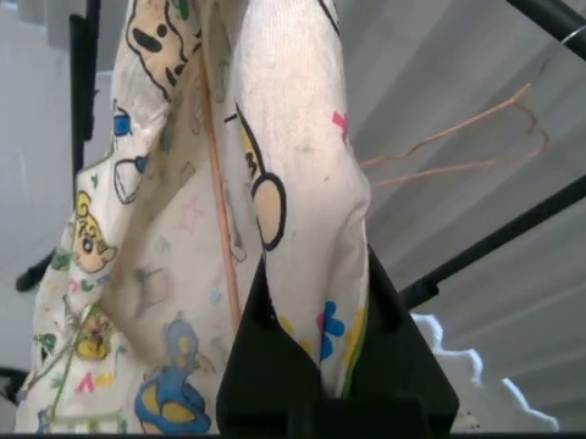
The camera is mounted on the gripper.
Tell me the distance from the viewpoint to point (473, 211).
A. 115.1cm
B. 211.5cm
A. 115.1cm
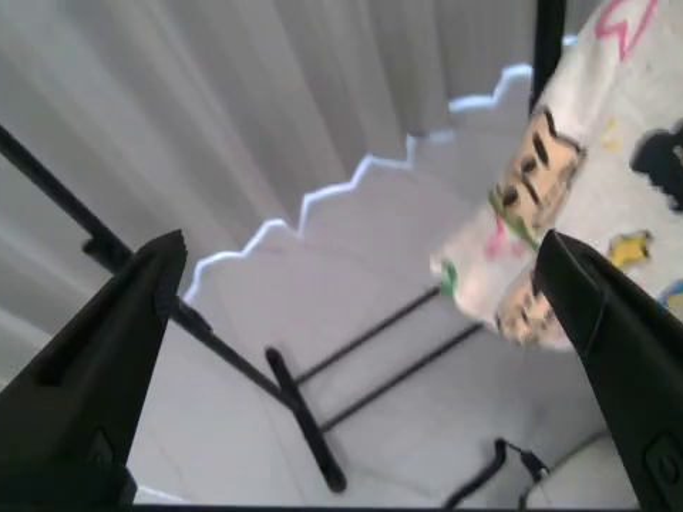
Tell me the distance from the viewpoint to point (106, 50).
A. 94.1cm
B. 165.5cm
A. 94.1cm
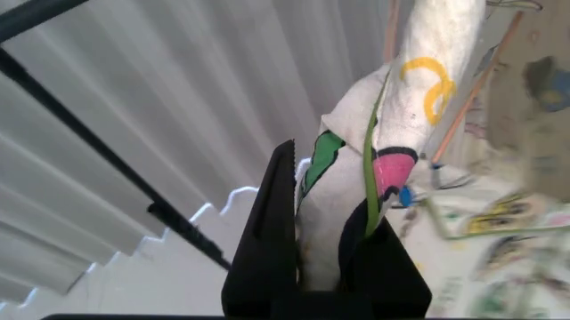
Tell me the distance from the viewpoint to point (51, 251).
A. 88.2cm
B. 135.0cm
B. 135.0cm
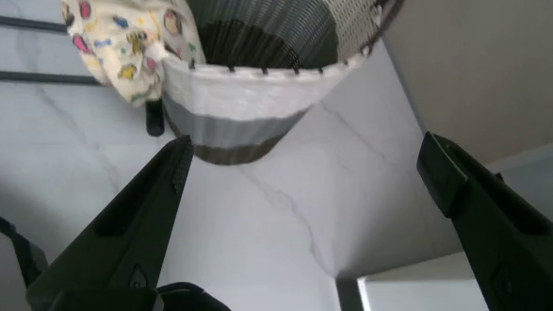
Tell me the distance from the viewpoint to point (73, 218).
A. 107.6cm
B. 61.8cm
B. 61.8cm
